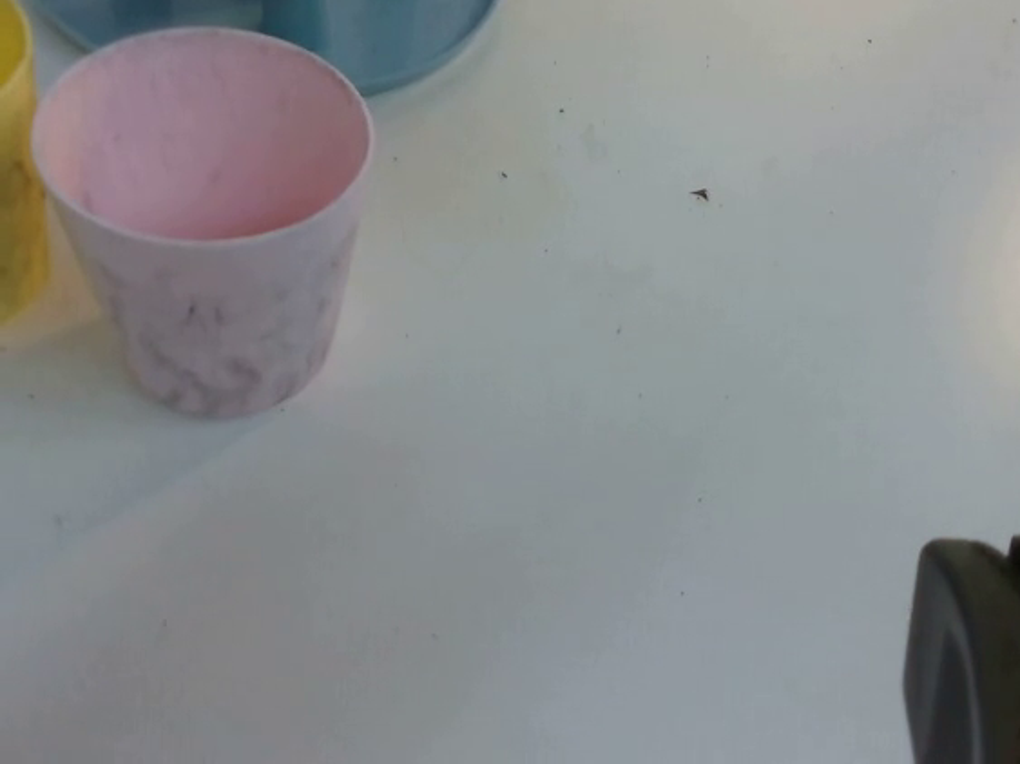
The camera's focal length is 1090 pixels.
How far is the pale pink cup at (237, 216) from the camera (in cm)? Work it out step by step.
Real size ≈ 10.3 cm
Opposite edges: (156, 33), (309, 379)
Size in pixels = √((309 − 156)² + (379 − 33)²) = 378 px
Distance from the camera = focal length × real size ÷ size in pixels = 1090 × 10.3 ÷ 378 = 29.7 cm
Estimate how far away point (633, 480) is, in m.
0.338
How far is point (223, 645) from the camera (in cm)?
28.3
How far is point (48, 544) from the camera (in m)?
0.291
